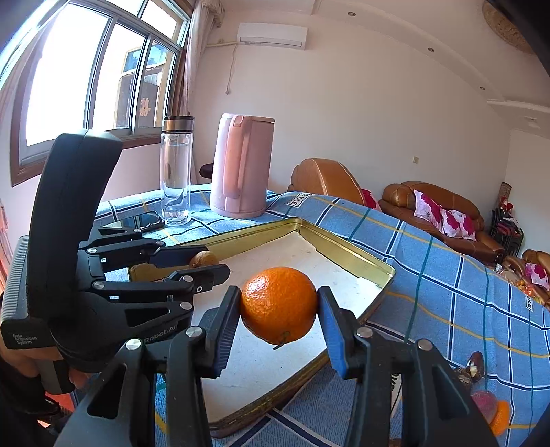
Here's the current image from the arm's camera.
Find the true width of the orange at pixel x=279, y=298.
Options: 1.5 inches | 0.9 inches
1.5 inches
What distance is there between the blue checked cloth at pixel x=440, y=280 and the orange at pixel x=279, y=298?
Options: 5.6 inches | 8.7 inches | 13.7 inches
13.7 inches
Camera distance of the blue checked cloth at pixel x=440, y=280?
Options: 11.3 inches | 21.2 inches
11.3 inches
